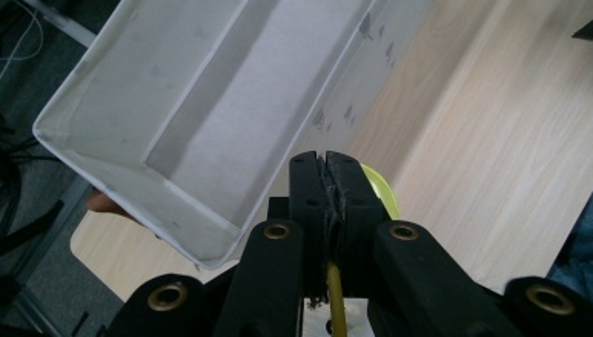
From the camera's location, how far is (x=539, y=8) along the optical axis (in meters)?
0.457

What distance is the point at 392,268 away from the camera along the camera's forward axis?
0.214ft

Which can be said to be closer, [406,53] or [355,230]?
[355,230]

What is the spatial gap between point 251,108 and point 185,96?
12.1cm

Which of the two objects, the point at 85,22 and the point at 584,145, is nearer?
the point at 584,145

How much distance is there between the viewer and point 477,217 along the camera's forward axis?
423mm

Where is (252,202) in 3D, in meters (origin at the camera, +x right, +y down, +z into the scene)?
(-0.064, 0.049, 0.489)

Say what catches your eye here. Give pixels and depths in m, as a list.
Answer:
- thin yellow stick (337, 302): 0.079 m

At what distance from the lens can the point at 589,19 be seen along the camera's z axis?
439 mm

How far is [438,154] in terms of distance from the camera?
0.448m

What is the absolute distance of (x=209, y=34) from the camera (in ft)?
1.751

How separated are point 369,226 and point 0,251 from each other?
1.592 meters

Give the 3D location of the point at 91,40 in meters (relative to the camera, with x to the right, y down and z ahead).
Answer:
(-0.950, -0.591, 1.511)

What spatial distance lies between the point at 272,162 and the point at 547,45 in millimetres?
405

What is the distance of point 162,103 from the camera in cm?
51.9

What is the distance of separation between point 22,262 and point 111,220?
3.825 feet

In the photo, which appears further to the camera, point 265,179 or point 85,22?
point 85,22

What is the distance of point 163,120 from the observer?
0.540 meters
